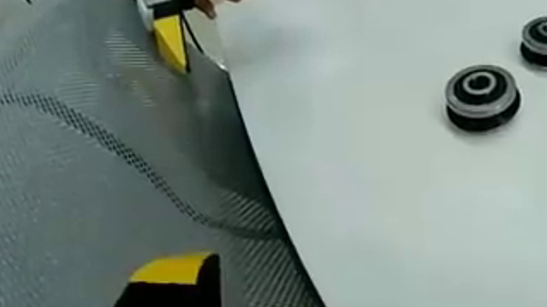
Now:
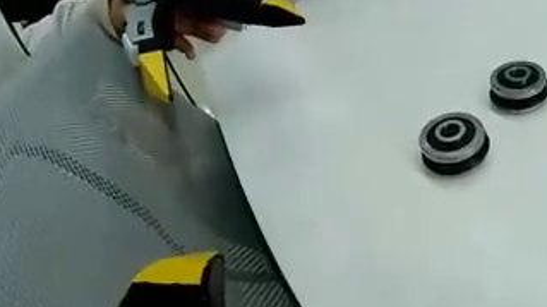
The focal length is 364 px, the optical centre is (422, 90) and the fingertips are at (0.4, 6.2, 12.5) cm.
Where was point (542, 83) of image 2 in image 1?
out of view
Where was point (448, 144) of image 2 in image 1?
[476, 98]
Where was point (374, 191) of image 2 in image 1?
[393, 146]
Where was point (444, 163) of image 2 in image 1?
[472, 118]
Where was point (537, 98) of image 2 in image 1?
out of view
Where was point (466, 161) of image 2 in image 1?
[495, 117]
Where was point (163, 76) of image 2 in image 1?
[179, 41]
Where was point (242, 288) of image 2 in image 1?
[246, 246]
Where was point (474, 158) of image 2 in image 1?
[503, 114]
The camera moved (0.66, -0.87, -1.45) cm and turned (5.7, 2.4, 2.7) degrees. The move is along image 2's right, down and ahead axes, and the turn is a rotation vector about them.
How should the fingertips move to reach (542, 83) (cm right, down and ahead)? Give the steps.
In image 1: out of view, so can't triangulate
Estimated depth: about 24.6 cm
Right of the camera: about 8.5 cm
Down from the camera: about -0.5 cm
Offset = (right, down, depth) - fingertips = (8.5, -0.5, 24.6) - (0.4, 6.2, 12.5) = (8.1, -6.7, 12.1) cm
Between the fingers? no
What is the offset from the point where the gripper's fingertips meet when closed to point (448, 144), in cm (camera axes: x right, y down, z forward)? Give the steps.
In image 1: (476, 98)
Lens distortion: small
Without the rotation = (476, 98) rotated by (-5.7, -2.4, -2.7) degrees = (462, 132)
Disparity in x = 462 - 448 = 14 px
Pixels from centre = 462 - 422 = 40 px
Depth = (focal length * move right - pixels from centre * move ahead) / disparity = (364 * 0.66 - 40 * (-1.45)) / 14 = (240.24 - (-58)) / 14 = 298.24 / 14 = 21.3 cm
Right of the camera = (x - centre x) * depth / focal length = (448 - 422) * 21.3 / 364 = 1.5 cm
Down from the camera = (y - centre y) * depth / focal length = (144 - 90) * 21.3 / 364 = 3.2 cm
Offset = (right, down, depth) - fingertips = (1.5, 3.2, 21.3) - (0.4, 6.2, 12.5) = (1.1, -3.0, 8.8) cm
Between the fingers? no
